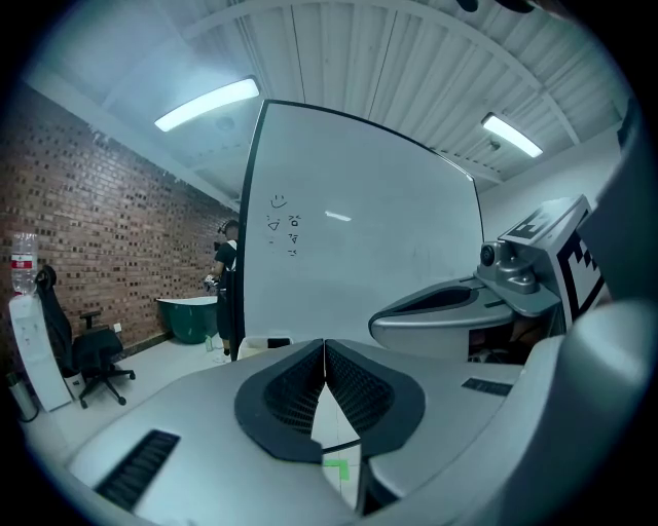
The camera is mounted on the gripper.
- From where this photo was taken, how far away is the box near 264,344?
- The depth is 33.0 centimetres.
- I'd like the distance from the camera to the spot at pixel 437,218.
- 54.3 centimetres from the camera.
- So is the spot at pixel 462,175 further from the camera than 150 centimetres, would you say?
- No.
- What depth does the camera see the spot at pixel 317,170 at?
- It's about 40.7 centimetres away.
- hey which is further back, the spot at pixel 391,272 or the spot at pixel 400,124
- The farther one is the spot at pixel 400,124.
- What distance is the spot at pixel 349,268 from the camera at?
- 42.3 centimetres, roughly.
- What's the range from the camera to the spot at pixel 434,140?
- The camera is 160.1 centimetres from the spot at pixel 434,140.
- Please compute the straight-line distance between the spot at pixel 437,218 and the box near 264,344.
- Best guess: 73.7 centimetres.
